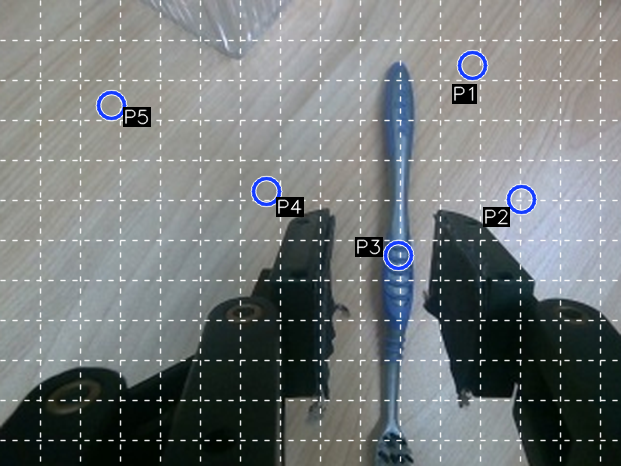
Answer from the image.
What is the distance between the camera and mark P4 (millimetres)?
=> 182
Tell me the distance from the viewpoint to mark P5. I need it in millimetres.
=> 192
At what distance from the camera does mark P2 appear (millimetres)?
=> 178
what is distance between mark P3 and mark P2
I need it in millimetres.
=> 62
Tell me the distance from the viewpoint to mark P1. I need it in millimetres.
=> 190
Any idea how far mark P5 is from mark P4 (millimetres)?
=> 79
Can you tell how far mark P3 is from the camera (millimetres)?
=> 168
